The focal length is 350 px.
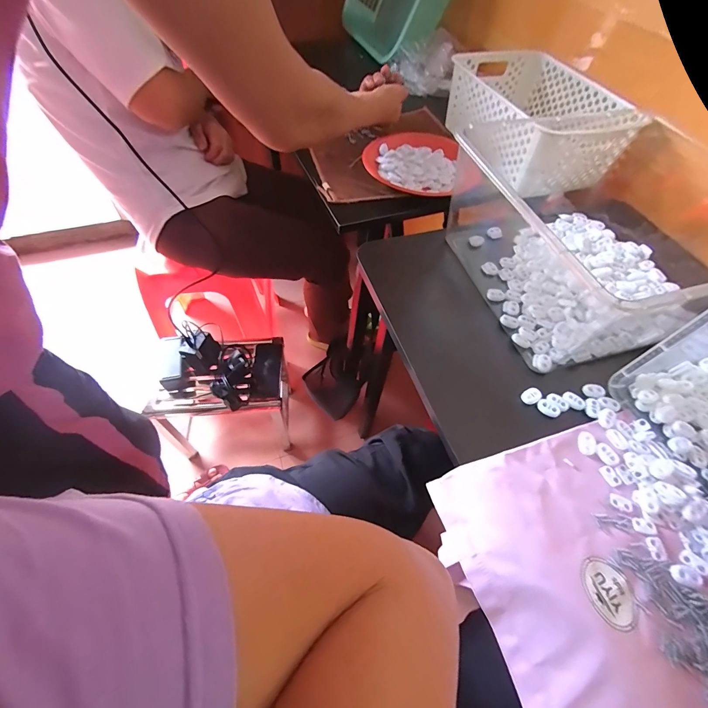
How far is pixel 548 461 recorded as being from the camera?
1.106ft

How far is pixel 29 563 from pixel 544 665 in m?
0.330

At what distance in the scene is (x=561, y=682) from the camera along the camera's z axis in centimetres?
24.9

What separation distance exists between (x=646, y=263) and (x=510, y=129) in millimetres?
282

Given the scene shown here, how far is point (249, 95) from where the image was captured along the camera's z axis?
0.316 meters

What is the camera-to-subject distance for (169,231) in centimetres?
74.3

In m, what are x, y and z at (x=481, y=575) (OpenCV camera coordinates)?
(0.106, 0.183, 0.288)

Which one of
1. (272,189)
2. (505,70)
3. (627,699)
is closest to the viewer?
(627,699)

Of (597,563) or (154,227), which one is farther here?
(154,227)

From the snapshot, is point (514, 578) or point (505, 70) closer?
point (514, 578)

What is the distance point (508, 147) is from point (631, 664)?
0.632m

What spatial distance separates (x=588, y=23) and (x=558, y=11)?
2.51 inches

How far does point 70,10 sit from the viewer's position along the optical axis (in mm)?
443

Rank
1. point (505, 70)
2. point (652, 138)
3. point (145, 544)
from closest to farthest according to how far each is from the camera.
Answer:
point (145, 544)
point (652, 138)
point (505, 70)

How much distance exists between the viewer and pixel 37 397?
0.296m

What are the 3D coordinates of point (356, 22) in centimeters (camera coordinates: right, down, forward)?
(0.7, -102.4, 107.5)

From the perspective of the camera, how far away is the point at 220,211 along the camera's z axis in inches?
29.22

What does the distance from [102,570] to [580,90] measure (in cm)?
89.5

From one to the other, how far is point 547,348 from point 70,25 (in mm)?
759

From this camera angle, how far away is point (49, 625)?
0.101m

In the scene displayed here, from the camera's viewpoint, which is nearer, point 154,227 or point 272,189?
point 154,227

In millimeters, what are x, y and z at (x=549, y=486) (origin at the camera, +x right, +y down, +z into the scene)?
(182, 124, 325)

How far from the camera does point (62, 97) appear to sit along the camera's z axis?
0.584 meters
